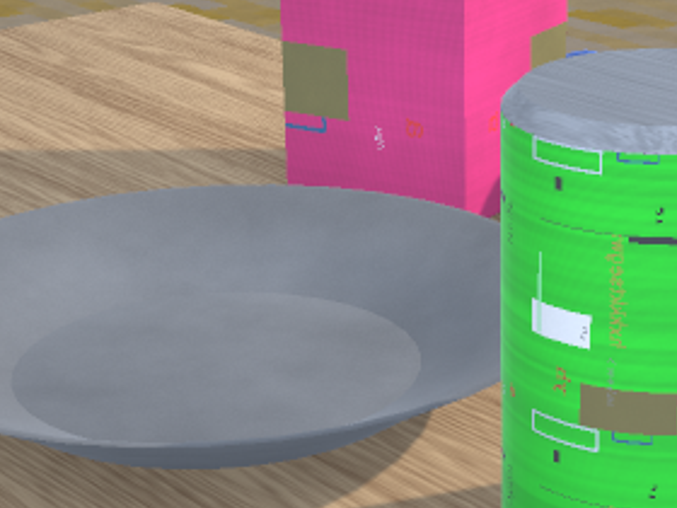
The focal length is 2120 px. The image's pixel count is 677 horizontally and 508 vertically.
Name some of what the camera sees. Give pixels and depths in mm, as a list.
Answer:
- plate [192,322]: 633 mm

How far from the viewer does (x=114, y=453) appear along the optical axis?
1.714 ft

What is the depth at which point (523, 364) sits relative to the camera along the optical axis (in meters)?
0.475

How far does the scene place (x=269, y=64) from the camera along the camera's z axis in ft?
3.069

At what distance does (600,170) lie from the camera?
44.3cm

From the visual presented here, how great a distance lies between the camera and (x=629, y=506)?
1.528 ft
